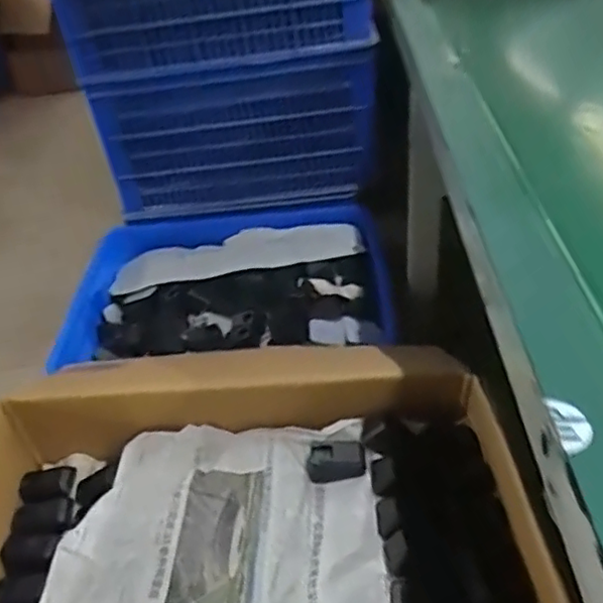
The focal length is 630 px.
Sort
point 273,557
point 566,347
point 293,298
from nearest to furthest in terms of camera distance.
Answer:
point 566,347
point 273,557
point 293,298

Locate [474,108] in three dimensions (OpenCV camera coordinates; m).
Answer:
(0.186, -0.207, 0.672)

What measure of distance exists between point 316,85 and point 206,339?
0.526m

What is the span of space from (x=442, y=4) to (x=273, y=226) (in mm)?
554

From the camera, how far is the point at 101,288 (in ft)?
4.137

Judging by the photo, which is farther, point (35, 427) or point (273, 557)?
point (35, 427)

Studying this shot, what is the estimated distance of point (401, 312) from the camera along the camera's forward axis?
115.4 centimetres

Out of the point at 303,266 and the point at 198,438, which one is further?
the point at 303,266

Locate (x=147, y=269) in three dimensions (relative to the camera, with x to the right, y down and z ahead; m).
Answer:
(-0.314, -0.065, 1.282)

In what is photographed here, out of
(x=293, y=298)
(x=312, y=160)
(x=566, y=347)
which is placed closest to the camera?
(x=566, y=347)

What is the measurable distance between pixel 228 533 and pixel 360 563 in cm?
14.9

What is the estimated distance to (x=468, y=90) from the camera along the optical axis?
695 millimetres

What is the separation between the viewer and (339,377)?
0.754 meters

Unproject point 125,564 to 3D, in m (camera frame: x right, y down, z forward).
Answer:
(-0.188, 0.281, 0.670)

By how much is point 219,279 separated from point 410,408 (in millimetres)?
576

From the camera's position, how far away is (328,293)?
117.6cm

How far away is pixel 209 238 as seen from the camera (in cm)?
139.8

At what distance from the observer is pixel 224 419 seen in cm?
79.9

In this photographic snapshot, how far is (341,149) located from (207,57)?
318mm

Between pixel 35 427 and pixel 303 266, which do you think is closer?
pixel 35 427

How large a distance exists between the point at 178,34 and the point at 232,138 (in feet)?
0.736

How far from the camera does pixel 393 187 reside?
1.298 m

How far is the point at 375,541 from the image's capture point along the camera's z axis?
67.7cm
